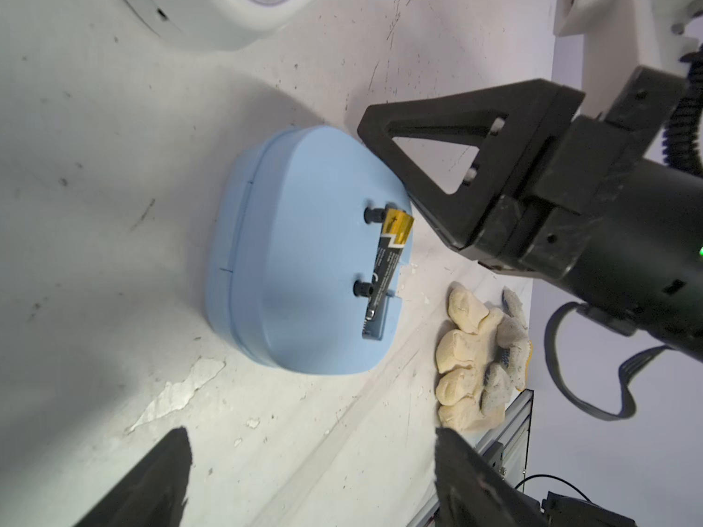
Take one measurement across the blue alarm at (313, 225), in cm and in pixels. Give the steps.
Real size ≈ 8.4 cm
Edges: (289, 370), (331, 127)
Apparent size = √((331 − 289)² + (370 − 127)²) = 247 px
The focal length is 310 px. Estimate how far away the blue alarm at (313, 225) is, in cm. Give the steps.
Depth = focal length × real size ÷ apparent size = 310 × 8.4 ÷ 247 = 10.5 cm
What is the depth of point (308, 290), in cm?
11.4
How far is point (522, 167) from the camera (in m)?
0.124
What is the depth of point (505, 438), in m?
0.500
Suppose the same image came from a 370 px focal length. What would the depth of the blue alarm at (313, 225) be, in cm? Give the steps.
Depth = focal length × real size ÷ apparent size = 370 × 8.4 ÷ 247 = 12.6 cm
